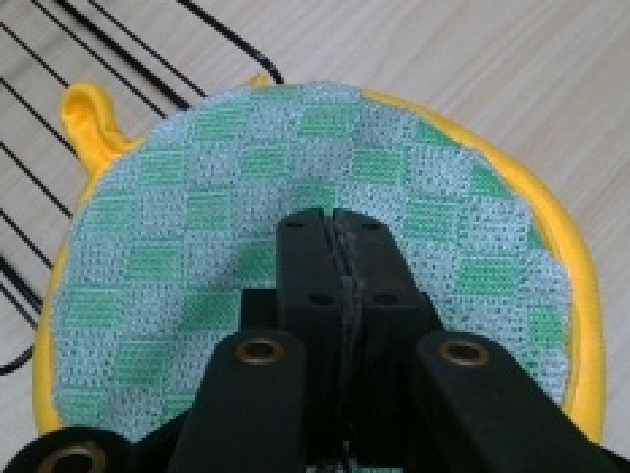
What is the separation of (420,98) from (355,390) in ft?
0.679

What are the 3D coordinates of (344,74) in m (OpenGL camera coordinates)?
(0.013, 0.075, -0.273)

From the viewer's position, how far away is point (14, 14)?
0.288 metres

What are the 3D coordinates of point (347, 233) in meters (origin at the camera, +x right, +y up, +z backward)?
(0.006, 0.001, -0.109)

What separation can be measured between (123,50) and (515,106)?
18.5 cm

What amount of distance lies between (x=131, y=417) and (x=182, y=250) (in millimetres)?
39

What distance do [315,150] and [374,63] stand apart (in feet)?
0.476

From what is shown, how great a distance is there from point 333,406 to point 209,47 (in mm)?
234

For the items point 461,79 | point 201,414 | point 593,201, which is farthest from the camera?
point 461,79

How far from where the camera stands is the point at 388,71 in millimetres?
273

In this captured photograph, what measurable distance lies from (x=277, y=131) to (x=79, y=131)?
71mm

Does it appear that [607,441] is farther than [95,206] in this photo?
Yes

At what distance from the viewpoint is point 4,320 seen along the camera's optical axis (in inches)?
9.29

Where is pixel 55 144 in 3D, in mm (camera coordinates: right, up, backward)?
(-120, 43, -263)

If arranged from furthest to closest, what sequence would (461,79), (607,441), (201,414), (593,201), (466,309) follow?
(461,79), (593,201), (607,441), (466,309), (201,414)

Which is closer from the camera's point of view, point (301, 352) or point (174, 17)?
point (301, 352)

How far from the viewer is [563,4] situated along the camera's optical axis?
11.24 inches

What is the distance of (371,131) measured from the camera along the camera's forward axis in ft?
0.481

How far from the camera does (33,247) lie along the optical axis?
0.245 meters

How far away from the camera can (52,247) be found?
0.247m

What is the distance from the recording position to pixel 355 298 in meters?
0.088

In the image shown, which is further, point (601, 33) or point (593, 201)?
point (601, 33)

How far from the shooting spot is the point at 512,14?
284 millimetres
